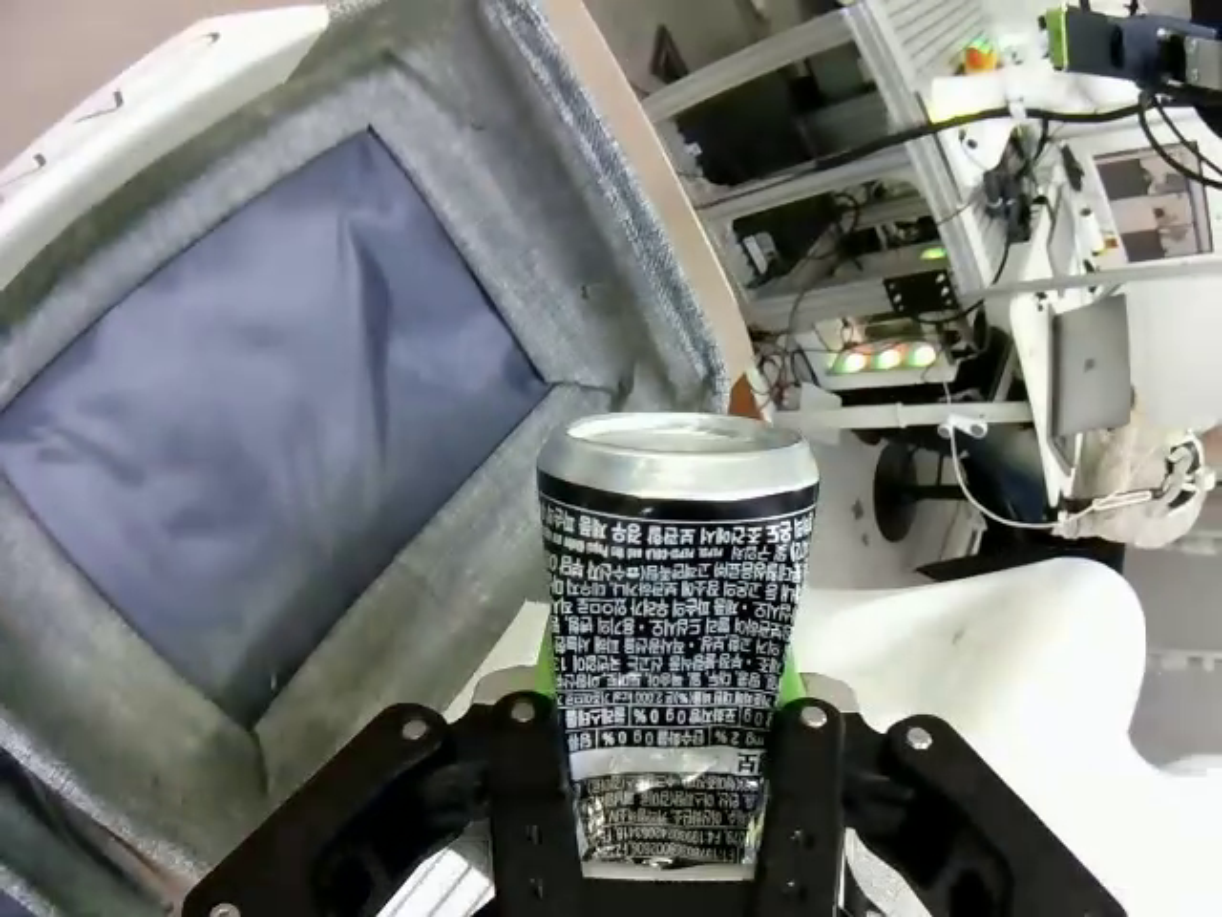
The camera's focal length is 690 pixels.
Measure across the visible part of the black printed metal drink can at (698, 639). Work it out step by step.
Actual size: about 3.9 cm
Endpoints: (548, 639), (787, 639)
Apparent size = 787 - 548 = 239 px
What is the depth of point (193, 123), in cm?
15.9
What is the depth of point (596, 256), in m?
0.290
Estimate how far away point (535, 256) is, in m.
0.302
